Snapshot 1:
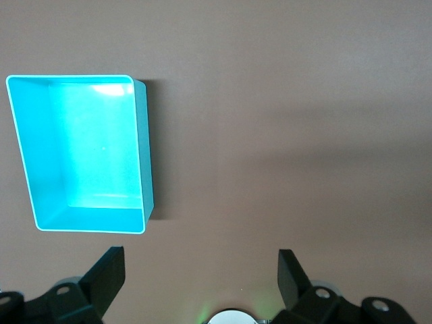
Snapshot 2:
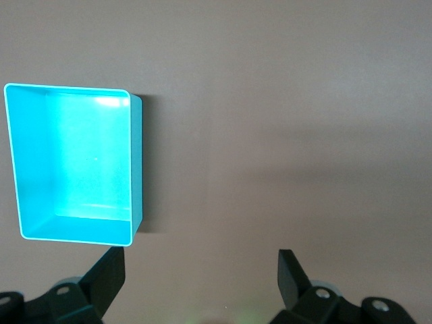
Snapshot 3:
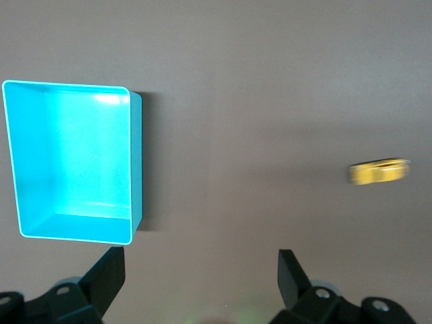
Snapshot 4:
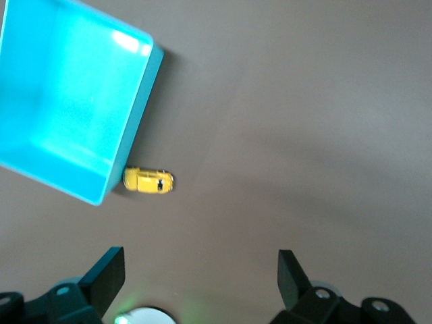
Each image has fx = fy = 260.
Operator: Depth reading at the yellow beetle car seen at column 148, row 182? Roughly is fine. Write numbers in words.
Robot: fifty-five centimetres
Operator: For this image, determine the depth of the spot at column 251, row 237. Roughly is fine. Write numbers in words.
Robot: sixty-one centimetres
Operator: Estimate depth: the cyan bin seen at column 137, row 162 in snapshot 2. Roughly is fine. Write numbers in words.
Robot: fifty-eight centimetres
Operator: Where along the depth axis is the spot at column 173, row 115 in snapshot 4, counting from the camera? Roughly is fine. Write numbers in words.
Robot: fifty-five centimetres
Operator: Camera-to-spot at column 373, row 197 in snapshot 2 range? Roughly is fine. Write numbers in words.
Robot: sixty-two centimetres
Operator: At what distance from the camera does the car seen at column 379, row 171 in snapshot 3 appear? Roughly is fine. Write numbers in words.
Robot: fifty-nine centimetres
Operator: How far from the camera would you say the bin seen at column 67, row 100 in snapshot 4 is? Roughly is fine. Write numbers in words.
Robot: fifty-five centimetres
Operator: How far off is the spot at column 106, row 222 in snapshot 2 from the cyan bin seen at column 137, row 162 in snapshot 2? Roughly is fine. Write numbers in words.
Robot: eighteen centimetres
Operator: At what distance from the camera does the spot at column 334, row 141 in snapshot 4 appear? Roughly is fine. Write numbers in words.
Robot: fifty-three centimetres
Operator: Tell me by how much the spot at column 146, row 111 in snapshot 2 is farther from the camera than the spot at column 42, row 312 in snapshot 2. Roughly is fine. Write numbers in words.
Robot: fifty centimetres
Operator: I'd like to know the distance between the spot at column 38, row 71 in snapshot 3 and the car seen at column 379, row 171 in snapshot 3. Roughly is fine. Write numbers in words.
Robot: seventy-nine centimetres
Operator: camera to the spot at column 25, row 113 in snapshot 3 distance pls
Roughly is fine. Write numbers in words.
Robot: fifty-four centimetres
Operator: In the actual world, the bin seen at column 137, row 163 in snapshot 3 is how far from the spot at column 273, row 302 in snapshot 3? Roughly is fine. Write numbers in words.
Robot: fifty centimetres
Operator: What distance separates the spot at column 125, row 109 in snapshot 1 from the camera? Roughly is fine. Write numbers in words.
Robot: fifty-nine centimetres
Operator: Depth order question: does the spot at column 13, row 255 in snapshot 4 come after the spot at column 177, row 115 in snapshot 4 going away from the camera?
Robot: yes
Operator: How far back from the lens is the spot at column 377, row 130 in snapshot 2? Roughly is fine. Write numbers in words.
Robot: fifty-nine centimetres
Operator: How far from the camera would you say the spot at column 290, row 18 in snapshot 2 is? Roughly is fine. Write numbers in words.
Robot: fifty-four centimetres
